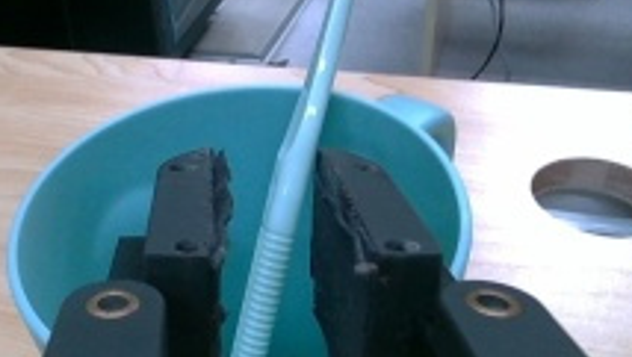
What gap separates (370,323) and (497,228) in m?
0.20

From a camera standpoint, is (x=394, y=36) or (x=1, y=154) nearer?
(x=1, y=154)

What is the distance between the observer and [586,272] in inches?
9.61

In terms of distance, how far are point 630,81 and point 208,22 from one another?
3.721 ft

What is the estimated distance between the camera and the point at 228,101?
15.5 centimetres

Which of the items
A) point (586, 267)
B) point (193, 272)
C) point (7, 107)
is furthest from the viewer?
point (7, 107)

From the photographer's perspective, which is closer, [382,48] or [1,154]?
[1,154]

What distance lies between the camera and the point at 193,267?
0.07 m

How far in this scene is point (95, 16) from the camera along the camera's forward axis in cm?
134.1

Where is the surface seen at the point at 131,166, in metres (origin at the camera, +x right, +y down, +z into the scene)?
(-0.045, -0.003, 0.150)

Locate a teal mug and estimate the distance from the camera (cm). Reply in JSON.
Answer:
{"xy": [78, 205], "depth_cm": 13.8}

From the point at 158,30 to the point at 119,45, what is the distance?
0.337ft

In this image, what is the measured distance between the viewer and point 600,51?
1738mm

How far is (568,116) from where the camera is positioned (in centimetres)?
32.3

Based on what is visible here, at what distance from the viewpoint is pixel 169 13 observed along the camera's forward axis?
156.3 cm

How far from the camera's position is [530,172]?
11.41 inches

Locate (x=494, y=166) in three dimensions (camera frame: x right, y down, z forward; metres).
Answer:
(0.075, -0.005, 0.293)

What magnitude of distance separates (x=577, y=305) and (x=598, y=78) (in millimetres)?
1541

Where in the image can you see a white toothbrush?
(314, 98)
